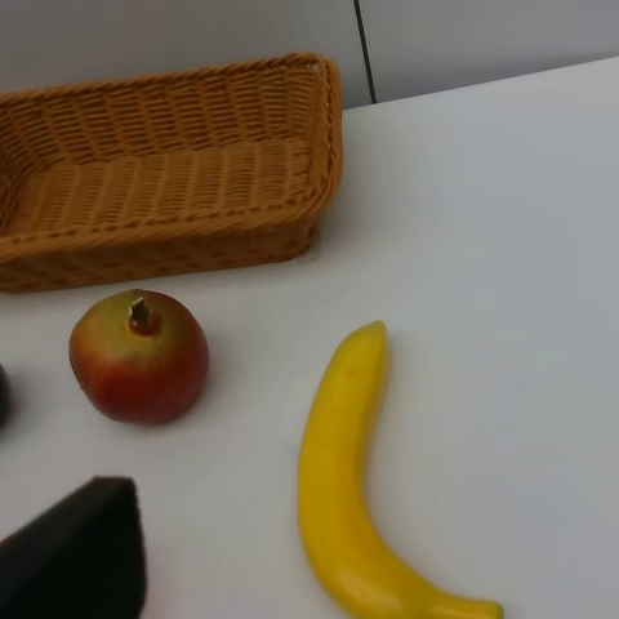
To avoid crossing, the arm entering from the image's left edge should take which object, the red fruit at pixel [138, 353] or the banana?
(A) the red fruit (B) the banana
A
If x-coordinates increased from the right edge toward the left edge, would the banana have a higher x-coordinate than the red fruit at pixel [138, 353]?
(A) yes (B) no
B
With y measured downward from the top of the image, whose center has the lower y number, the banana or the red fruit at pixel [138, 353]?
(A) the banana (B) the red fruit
B
